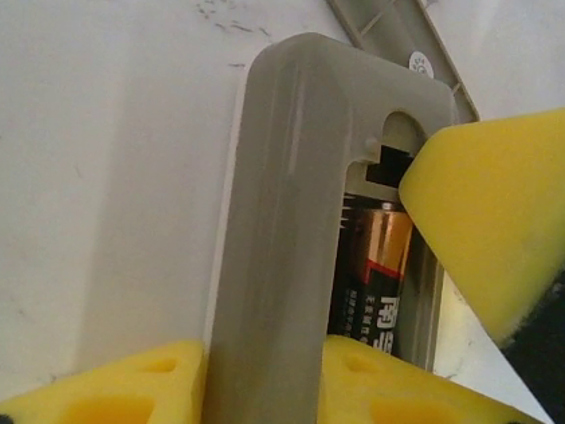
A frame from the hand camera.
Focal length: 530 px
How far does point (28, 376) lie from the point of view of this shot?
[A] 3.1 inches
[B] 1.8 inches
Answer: [A]
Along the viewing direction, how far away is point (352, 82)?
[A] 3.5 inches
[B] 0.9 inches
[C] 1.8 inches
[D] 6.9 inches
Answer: [A]
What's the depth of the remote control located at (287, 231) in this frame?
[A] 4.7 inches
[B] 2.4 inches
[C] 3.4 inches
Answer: [C]
